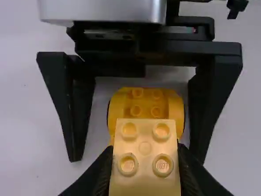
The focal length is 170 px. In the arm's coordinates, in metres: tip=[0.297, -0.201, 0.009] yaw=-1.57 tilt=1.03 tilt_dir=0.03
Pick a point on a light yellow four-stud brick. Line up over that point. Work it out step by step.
Light yellow four-stud brick: at (145, 162)
Going straight down, the gripper lands at: (146, 154)
Offset right in the picture ≈ 0.000 m
Offset up in the picture ≈ -0.006 m
Picture right, in the arm's axes = (cos(yaw), sin(yaw)) = (cos(-1.57), sin(-1.57)) = (0.001, -1.000)
Picture up, in the arm's axes = (-sin(yaw), cos(yaw)) = (1.000, 0.001)
Move = offset right × picture right + offset up × picture up = 0.000 × (0.001, -1.000) + (-0.006) × (1.000, 0.001) = (-0.006, 0.000) m
Goal = tip + move = (0.297, -0.201) + (-0.006, 0.000) = (0.291, -0.201) m
Length of the move = √((-0.006)² + 0.000²) = 0.006 m
Lined up before moving (within 0.02 m)? 0.006 < 0.02, so yes
